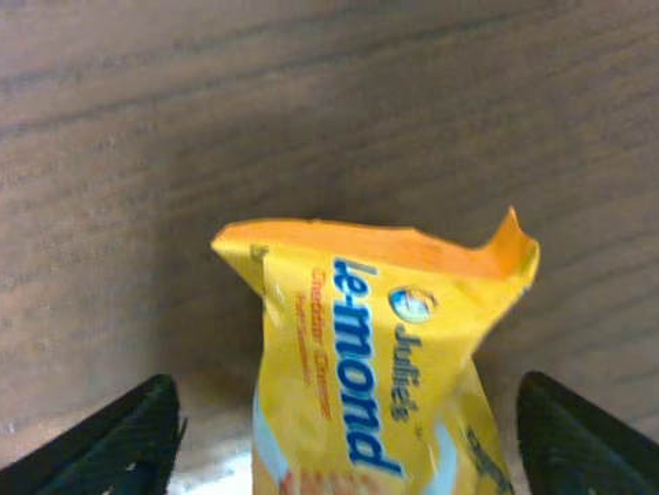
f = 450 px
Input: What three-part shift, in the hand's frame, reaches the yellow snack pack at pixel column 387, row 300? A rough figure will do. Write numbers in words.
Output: One centimetre right, three centimetres up and one centimetre back.
